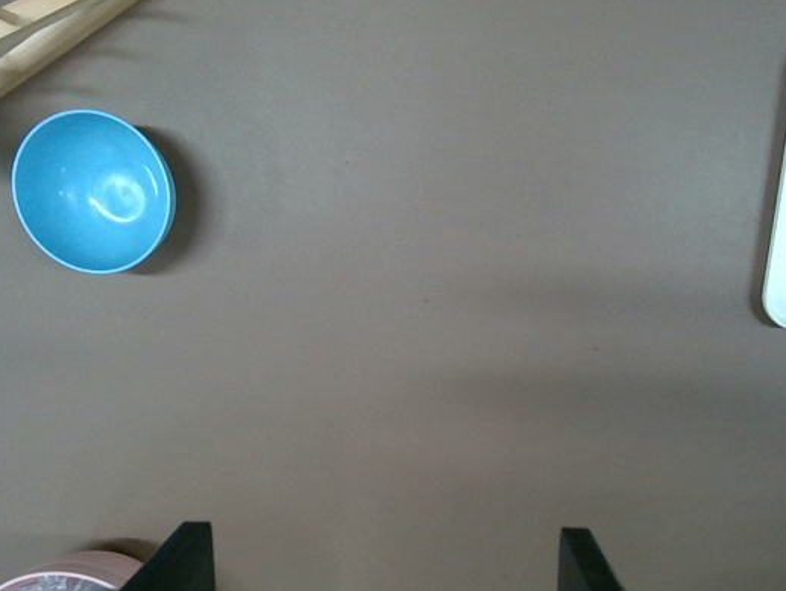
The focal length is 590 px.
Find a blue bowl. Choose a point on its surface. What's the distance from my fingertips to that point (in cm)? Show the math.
Where the fingertips would meet: at (386, 560), depth ≈ 16.4 cm
Blue bowl: at (91, 190), depth ≈ 52.9 cm
Ahead = object depth - fingertip depth = 52.9 - 16.4 = 36.5 cm
Right of the fingertips ≈ -29.0 cm
Down from the fingertips ≈ -19.5 cm
Distance = √(ahead² + right² + down²) = √(36.5² + (-29.0)² + (-19.5)²) = 50.5 cm
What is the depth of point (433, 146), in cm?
53.6
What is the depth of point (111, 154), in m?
0.518
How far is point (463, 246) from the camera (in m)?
0.554
